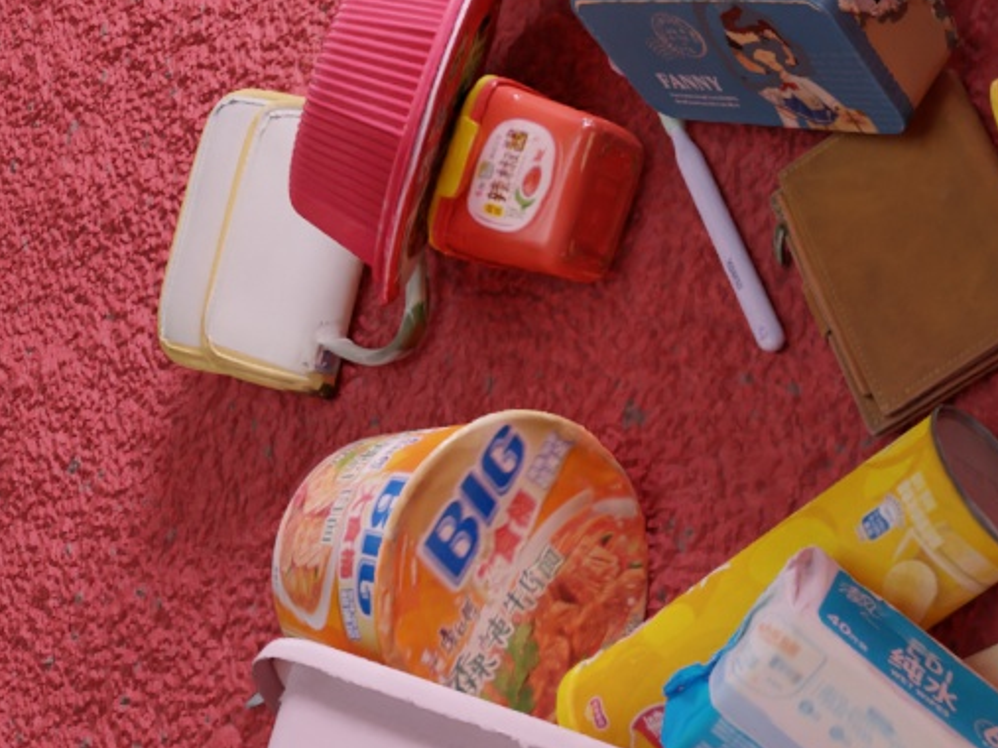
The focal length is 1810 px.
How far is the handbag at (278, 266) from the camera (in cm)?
99.9
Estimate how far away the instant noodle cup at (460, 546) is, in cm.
81.7
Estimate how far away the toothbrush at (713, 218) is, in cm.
85.9
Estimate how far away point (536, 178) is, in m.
0.848
